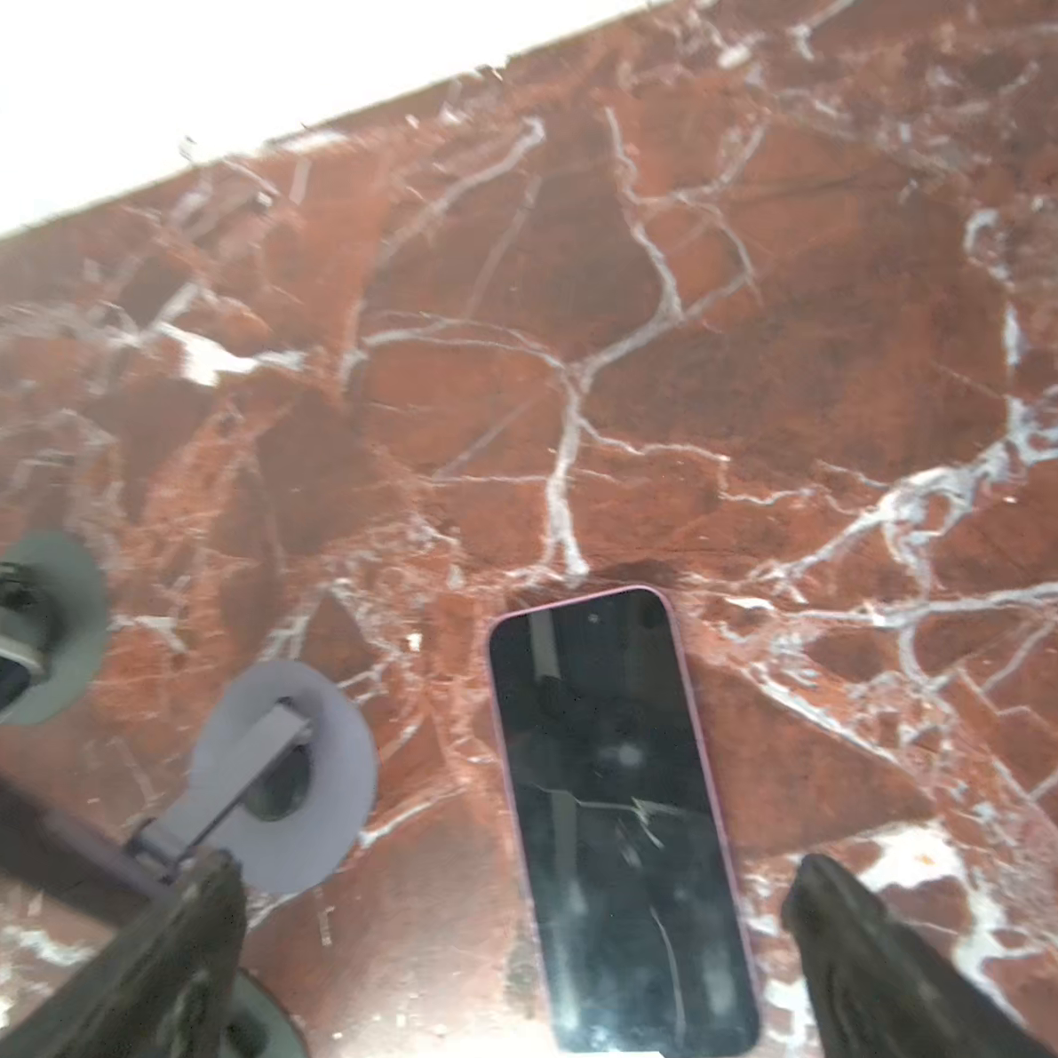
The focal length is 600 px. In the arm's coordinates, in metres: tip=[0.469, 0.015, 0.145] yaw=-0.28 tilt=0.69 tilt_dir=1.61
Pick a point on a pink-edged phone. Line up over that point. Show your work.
Pink-edged phone: pixel (620, 823)
Where the gripper would land: (602, 758)
Error right in the image ≈ 0.007 m
Error up in the image ≈ -0.020 m
Image right, in the arm's axes = (cos(yaw), sin(yaw)) = (cos(-0.28), sin(-0.28)) = (0.961, -0.276)
Image up, in the arm's axes = (-sin(yaw), cos(yaw)) = (0.276, 0.961)
Move = error right × image right + error up × image up = 0.007 × (0.961, -0.276) + (-0.020) × (0.276, 0.961) = (0.001, -0.021) m
Target = tip + move = (0.469, 0.015) + (0.001, -0.021) = (0.470, -0.006) m
Length of the move = √(0.001² + (-0.021)²) = 0.021 m
Lined up before the move (within 0.02 m)? 0.021 ≥ 0.02, so no
